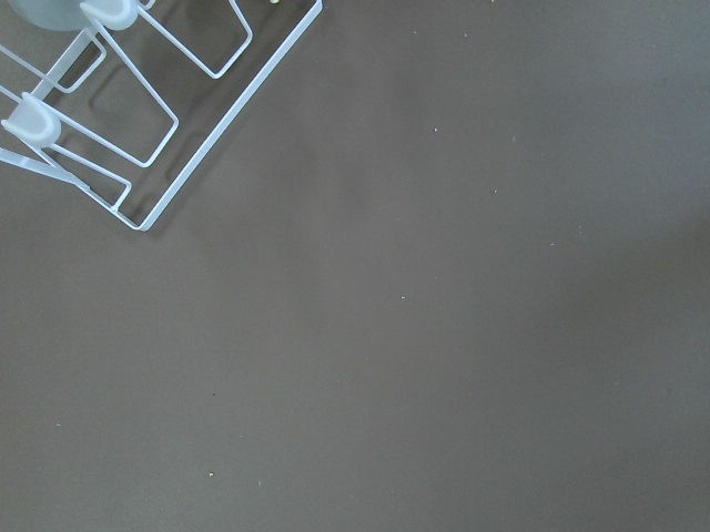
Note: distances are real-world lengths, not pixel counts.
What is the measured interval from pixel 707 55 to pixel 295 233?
0.346 metres

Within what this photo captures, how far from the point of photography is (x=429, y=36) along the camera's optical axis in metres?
0.397

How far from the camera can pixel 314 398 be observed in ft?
1.308

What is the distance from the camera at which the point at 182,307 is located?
399 millimetres

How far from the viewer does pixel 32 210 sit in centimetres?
39.9

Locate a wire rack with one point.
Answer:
(133, 100)

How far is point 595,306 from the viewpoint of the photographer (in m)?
0.397

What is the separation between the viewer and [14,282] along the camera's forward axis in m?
0.399

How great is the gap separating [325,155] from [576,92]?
199 millimetres

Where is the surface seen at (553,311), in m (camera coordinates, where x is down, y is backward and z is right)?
(0.033, -0.397, 0.152)

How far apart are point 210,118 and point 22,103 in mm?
168

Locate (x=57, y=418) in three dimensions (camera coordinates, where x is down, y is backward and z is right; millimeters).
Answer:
(116, -400, -232)

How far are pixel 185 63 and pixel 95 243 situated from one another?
15.5cm

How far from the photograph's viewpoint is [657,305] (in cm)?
39.7

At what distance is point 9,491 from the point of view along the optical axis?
0.400 m
